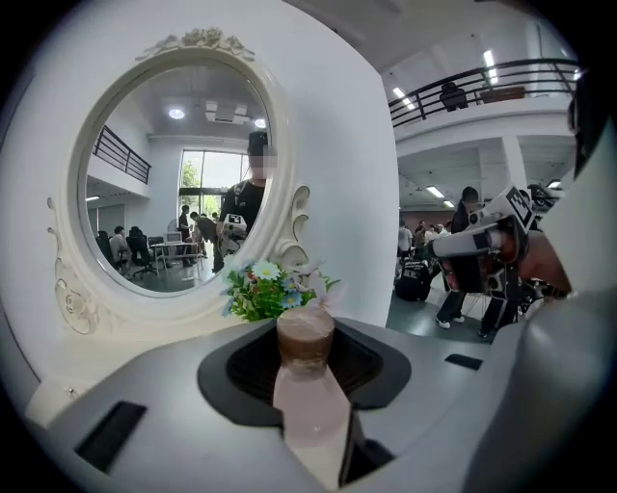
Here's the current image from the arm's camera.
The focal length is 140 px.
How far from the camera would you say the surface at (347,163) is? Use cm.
41.8 cm.
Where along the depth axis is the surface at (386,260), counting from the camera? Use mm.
587 mm from the camera.
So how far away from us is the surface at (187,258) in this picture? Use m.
Its depth is about 0.243 m.
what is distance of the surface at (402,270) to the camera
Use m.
2.163 m or so.
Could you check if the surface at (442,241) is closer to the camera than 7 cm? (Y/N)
N
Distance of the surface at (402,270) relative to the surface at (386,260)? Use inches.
~80.2 in
